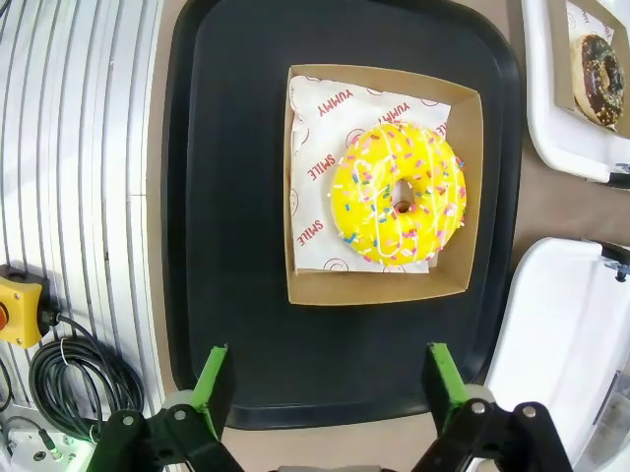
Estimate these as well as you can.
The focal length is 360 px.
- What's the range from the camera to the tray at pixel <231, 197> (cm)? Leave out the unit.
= 23.1
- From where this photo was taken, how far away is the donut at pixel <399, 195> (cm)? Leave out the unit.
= 23.3
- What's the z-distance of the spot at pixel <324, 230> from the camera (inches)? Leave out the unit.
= 9.4
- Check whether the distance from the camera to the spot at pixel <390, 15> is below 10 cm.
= Nope.
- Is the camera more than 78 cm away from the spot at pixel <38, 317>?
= Nope.
